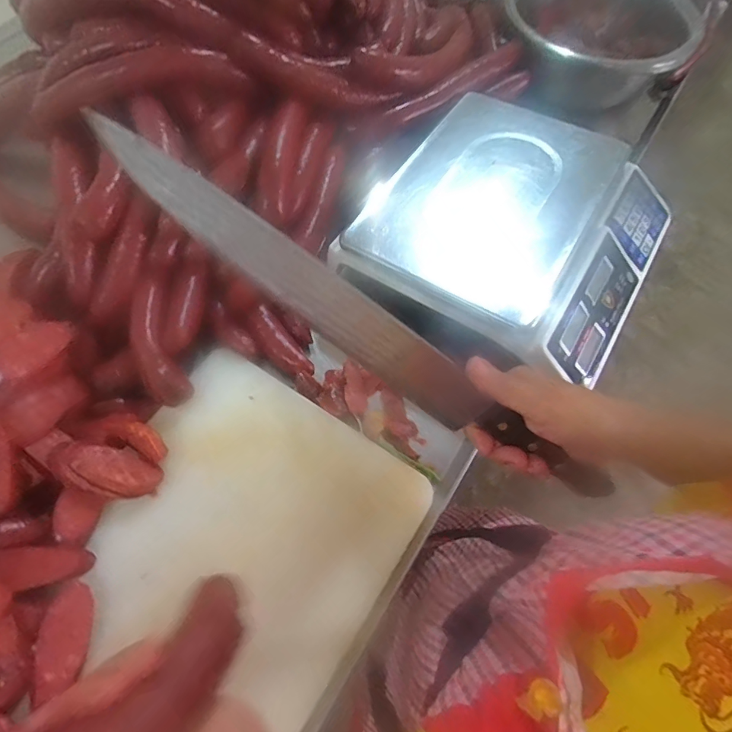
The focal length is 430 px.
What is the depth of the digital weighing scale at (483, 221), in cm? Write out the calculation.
Edge pixels: (333, 240), (664, 238)
Physical size across the line of sight ≈ 41.5 cm
Size in the image = √((664 - 333)² + (240 - 238)²) = 331 px
Distance = focal length · physical size / size in the image = 430 · 41.5 / 331 = 53.9 cm
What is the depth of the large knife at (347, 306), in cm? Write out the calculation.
Edge pixels: (85, 118), (595, 497)
Physical size across the line of sight ≈ 41.3 cm
Size in the image = √((595 - 85)² + (497 - 118)²) = 635 px
Distance = focal length · physical size / size in the image = 430 · 41.3 / 635 = 28.0 cm
